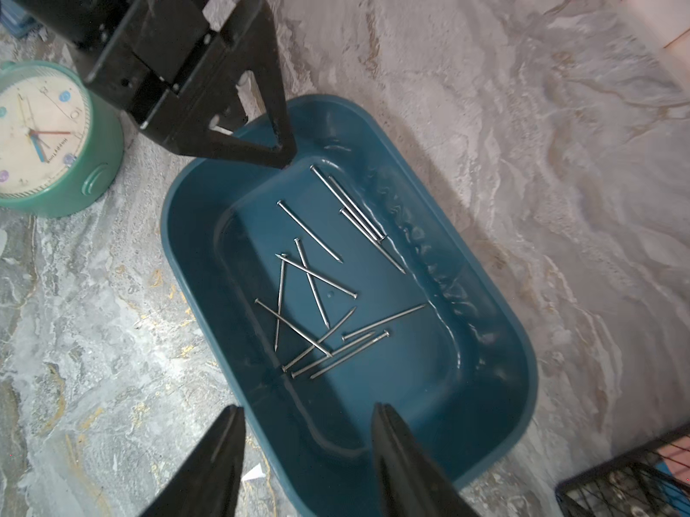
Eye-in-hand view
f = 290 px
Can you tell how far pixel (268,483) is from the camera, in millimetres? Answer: 219 mm
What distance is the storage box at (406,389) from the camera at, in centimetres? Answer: 23.3 cm
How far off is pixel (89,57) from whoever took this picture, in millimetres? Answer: 97 mm
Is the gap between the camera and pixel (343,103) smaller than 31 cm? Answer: Yes
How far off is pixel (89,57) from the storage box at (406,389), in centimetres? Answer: 25.6 cm
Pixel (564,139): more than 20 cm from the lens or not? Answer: Yes
